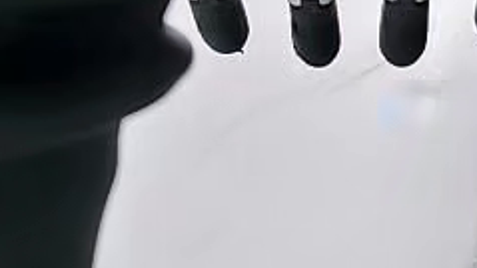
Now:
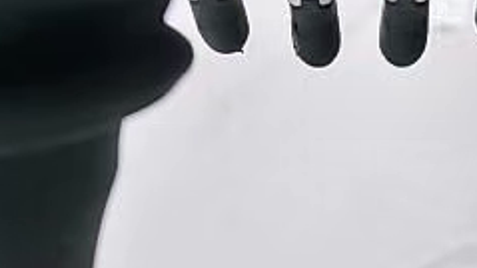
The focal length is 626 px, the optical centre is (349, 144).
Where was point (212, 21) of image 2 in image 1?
on the gripper
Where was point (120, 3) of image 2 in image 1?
on the gripper
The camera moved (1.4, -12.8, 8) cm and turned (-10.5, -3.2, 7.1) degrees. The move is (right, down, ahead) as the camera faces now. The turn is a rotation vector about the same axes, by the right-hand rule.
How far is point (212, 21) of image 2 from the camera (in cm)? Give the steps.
In image 1: it moves with the camera, so can't triangulate
Estimated depth ≈ 16.2 cm
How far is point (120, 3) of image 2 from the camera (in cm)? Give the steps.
In image 1: it moves with the camera, so can't triangulate
Estimated depth ≈ 5.8 cm
